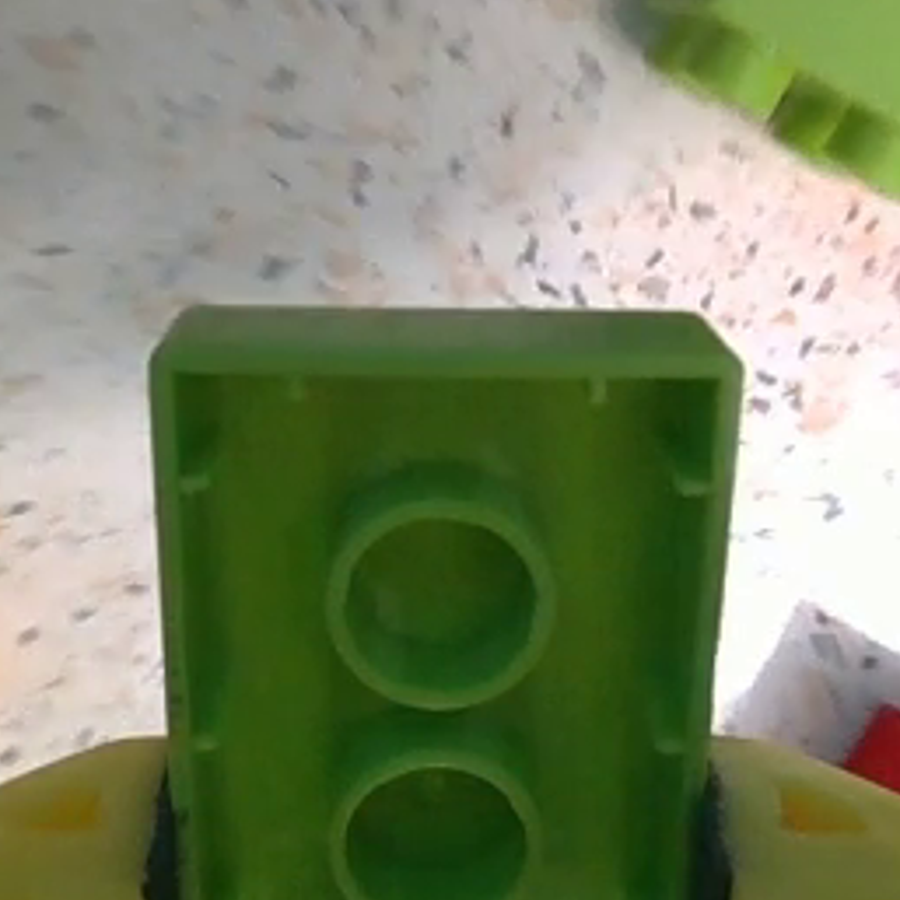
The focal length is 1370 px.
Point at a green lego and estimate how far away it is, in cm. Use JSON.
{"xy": [442, 527], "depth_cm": 7.8}
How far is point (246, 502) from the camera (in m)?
0.077
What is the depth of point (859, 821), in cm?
7.7
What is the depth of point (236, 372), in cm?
7.2
